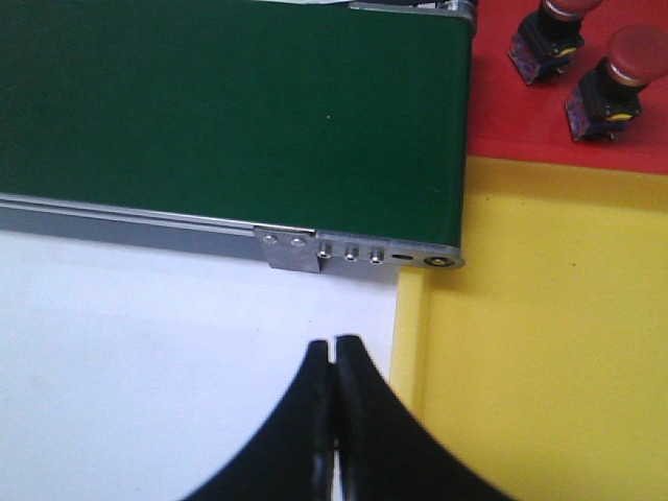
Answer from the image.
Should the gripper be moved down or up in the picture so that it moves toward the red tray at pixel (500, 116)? Up
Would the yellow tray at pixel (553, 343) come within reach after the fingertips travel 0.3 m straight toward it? Yes
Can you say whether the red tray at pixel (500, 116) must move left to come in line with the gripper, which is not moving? Yes
